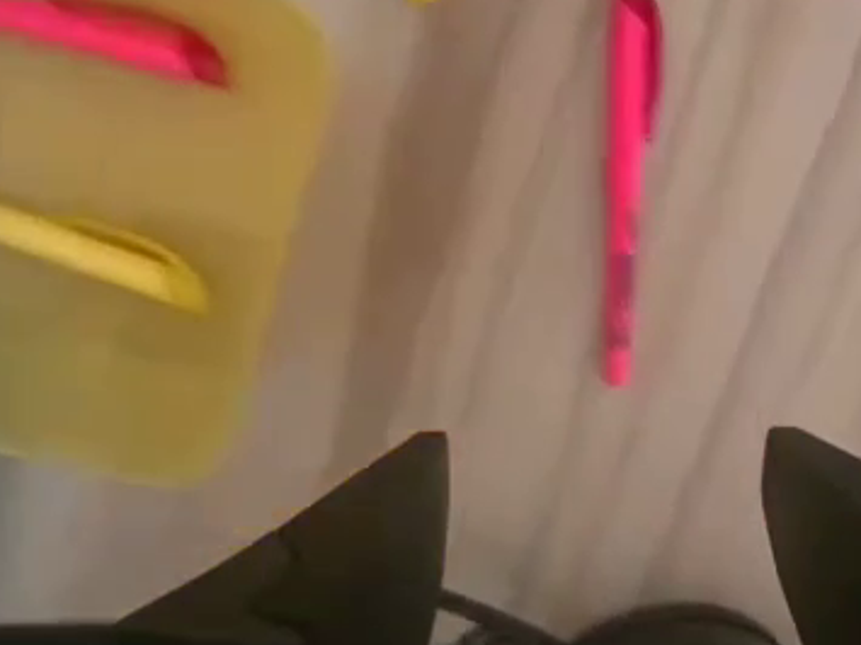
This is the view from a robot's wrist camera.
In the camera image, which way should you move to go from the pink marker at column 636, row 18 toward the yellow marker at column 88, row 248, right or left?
left
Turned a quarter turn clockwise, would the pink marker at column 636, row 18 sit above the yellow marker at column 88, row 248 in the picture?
no
